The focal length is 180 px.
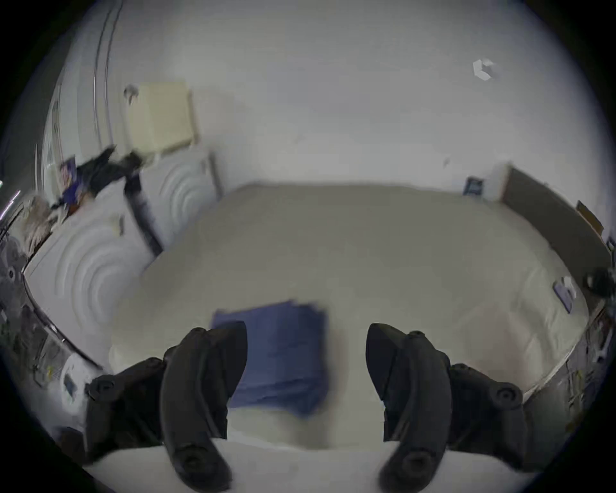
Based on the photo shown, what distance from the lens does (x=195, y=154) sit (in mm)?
891

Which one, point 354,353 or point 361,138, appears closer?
point 354,353

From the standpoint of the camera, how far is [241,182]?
1.233m

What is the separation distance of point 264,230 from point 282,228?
0.069 m

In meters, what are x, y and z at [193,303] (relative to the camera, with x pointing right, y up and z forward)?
(-0.309, -0.153, 0.415)

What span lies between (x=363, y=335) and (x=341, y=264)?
21.2 cm

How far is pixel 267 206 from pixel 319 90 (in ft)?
2.465

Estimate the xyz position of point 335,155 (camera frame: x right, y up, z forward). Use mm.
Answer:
(166, 569, 1031)

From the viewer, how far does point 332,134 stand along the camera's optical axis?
95.3 cm

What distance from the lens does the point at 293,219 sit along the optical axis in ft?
2.377

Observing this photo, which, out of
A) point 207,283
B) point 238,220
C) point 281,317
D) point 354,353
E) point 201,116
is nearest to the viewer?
point 354,353

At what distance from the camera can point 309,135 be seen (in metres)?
0.978

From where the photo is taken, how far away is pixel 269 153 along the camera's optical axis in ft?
3.536

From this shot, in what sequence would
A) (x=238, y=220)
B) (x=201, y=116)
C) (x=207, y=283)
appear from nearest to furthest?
1. (x=207, y=283)
2. (x=238, y=220)
3. (x=201, y=116)

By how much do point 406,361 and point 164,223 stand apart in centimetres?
103.4

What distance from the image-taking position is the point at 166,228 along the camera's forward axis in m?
0.748

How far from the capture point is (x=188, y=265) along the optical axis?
53.7 centimetres

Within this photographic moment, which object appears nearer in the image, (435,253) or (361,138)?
(435,253)

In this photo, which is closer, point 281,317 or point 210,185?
point 281,317

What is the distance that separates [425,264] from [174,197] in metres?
1.161

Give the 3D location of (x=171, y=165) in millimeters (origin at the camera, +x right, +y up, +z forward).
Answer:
(-725, 432, 719)

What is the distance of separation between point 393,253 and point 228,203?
0.837 meters

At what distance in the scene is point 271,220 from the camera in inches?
28.70
